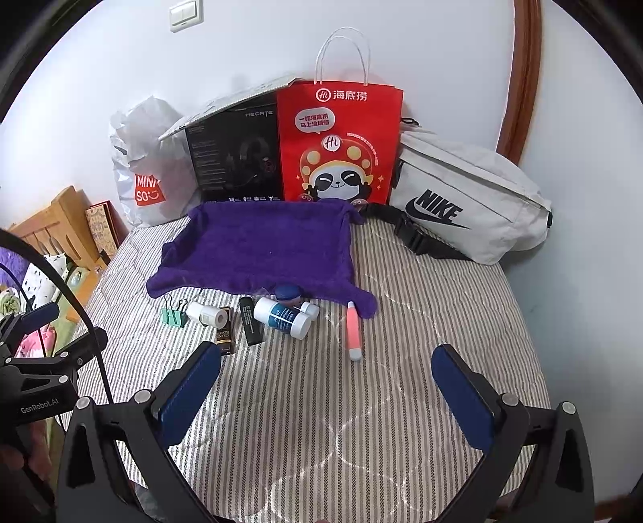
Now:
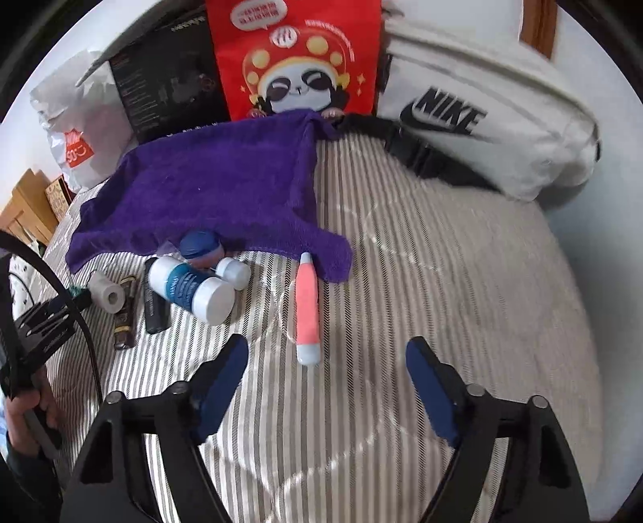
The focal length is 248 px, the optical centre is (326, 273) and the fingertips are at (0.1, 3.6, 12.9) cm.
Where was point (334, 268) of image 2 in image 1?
[365, 311]
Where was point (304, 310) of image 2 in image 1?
[352, 333]
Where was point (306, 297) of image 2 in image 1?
[353, 326]
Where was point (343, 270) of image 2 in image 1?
[371, 312]
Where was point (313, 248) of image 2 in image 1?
[356, 299]
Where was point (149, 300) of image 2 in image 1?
[249, 323]
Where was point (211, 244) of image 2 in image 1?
[297, 293]
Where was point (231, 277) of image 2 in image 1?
[310, 313]
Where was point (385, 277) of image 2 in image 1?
[393, 318]
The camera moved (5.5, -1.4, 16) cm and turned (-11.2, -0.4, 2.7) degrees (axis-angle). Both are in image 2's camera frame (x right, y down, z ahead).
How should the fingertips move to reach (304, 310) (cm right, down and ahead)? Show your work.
Match in image 1: (352, 333)
Lens distortion: small
With the camera's turn undone = (352, 333) rotated by (11.2, 0.4, -2.7) degrees = (355, 282)
Disparity in x = 355 − 304 = 51 px
Pixels from centre = 355 − 326 = 29 px
Depth = (focal length × move right − pixels from centre × move ahead) ÷ disparity = (248 × 5.5 − 29 × 16) ÷ 51 = (1364 − 464) ÷ 51 = 900 ÷ 51 = 17.6 cm
Right of the camera = (x − centre x) × depth ÷ focal length = (304 − 326) × 17.6 ÷ 248 = -1.6 cm
Down from the camera = (y − centre y) × depth ÷ focal length = (310 − 273) × 17.6 ÷ 248 = 2.6 cm
Offset = (right, down, depth) − fingertips = (-1.6, 2.6, 17.6) − (0.1, 3.6, 12.9) = (-1.7, -1.0, 4.7) cm
Between the fingers? no
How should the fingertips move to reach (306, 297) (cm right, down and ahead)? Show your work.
Match in image 1: (353, 326)
Lens distortion: small
With the camera's turn undone = (353, 326) rotated by (11.2, 0.4, -2.7) degrees = (355, 275)
Disparity in x = 355 − 306 = 49 px
Pixels from centre = 355 − 326 = 29 px
Depth = (focal length × move right − pixels from centre × move ahead) ÷ disparity = (248 × 5.5 − 29 × 16) ÷ 49 = (1364 − 464) ÷ 49 = 900 ÷ 49 = 18.4 cm
Right of the camera = (x − centre x) × depth ÷ focal length = (306 − 326) × 18.4 ÷ 248 = -1.5 cm
Down from the camera = (y − centre y) × depth ÷ focal length = (297 − 273) × 18.4 ÷ 248 = 1.8 cm
Offset = (right, down, depth) − fingertips = (-1.5, 1.8, 18.4) − (0.1, 3.6, 12.9) = (-1.6, -1.8, 5.5) cm
Between the fingers? no
